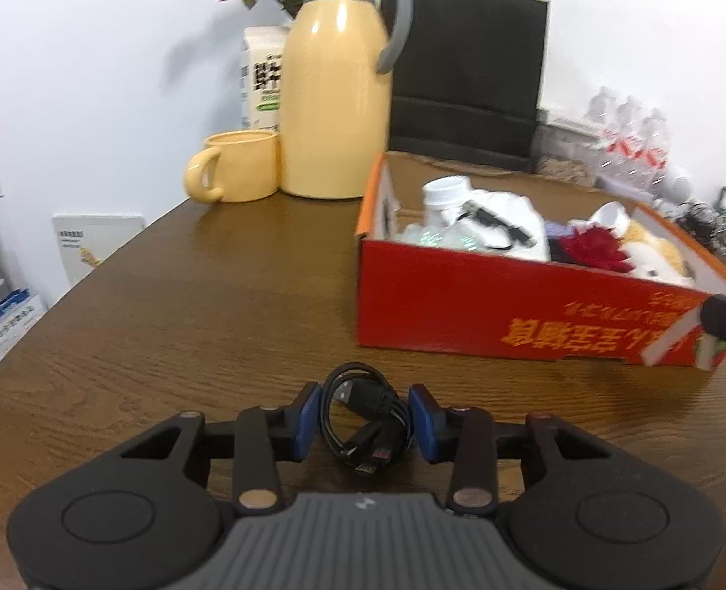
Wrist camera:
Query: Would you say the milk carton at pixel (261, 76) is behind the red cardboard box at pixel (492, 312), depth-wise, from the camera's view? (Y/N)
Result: Y
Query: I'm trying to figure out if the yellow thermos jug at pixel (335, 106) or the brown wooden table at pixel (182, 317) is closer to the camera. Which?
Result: the brown wooden table
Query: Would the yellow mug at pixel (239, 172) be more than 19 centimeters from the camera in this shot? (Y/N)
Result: Y
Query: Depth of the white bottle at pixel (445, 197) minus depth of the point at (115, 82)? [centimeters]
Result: -32.2 centimeters
